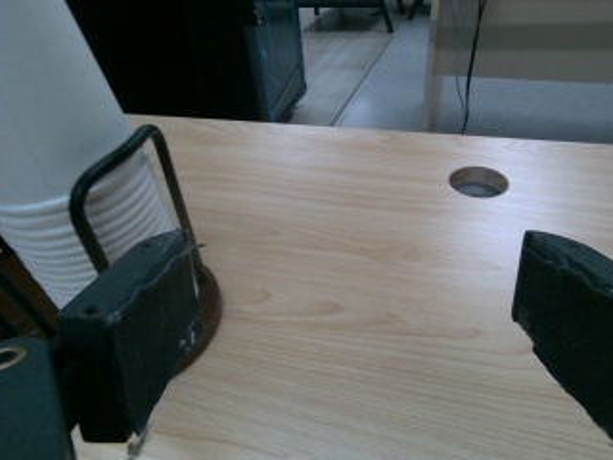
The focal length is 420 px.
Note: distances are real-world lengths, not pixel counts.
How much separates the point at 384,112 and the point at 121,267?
2047 millimetres

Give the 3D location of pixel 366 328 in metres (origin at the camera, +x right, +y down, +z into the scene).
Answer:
(0.037, 0.060, 0.253)

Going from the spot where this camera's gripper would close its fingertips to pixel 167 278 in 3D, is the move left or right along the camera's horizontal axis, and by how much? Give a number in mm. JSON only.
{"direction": "left", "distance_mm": 39}

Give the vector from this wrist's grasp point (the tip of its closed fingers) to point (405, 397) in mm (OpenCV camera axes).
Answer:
(39, 81, 104)

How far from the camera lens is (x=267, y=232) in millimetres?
332

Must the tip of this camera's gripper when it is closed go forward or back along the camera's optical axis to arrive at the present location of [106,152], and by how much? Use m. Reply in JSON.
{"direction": "forward", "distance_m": 0.073}

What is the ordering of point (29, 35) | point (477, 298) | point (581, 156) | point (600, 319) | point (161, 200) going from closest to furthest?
point (600, 319)
point (29, 35)
point (161, 200)
point (477, 298)
point (581, 156)

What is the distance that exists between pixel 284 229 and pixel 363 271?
7.8 cm

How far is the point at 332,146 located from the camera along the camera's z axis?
0.430 meters

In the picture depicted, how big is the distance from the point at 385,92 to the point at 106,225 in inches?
85.31

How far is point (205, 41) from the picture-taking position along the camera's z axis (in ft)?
4.363

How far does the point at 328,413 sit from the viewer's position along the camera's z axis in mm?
214

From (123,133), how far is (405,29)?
329.2 cm

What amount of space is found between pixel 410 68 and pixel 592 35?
1.312 meters

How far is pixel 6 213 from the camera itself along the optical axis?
0.607 ft

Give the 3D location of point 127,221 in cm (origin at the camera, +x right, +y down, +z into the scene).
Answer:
(-8.6, -0.4, 20.2)

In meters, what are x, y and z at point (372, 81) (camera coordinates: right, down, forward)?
(0.371, -0.832, 2.316)

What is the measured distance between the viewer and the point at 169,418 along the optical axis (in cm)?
22.1

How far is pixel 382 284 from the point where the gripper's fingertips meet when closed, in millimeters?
174

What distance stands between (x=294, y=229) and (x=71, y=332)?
27.1 centimetres

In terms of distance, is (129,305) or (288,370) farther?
(288,370)

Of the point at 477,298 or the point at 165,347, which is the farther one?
the point at 477,298

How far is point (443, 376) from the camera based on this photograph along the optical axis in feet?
0.731

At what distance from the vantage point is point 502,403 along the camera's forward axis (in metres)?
0.208

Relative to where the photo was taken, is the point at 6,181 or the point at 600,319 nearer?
the point at 600,319

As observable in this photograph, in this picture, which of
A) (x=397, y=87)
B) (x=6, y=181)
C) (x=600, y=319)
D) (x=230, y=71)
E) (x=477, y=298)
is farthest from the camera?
(x=397, y=87)

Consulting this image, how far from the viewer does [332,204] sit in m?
0.354
